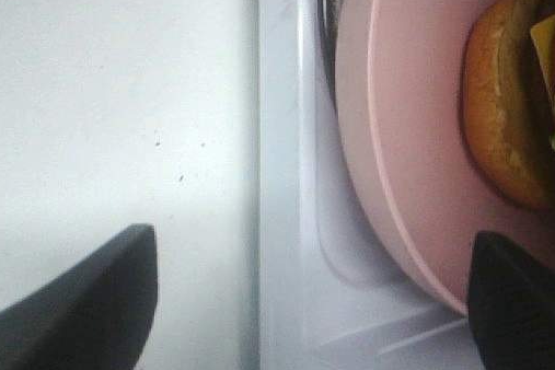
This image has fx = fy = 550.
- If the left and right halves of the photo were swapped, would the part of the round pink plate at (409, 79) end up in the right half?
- no
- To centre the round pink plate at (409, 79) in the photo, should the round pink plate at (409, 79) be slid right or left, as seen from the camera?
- left
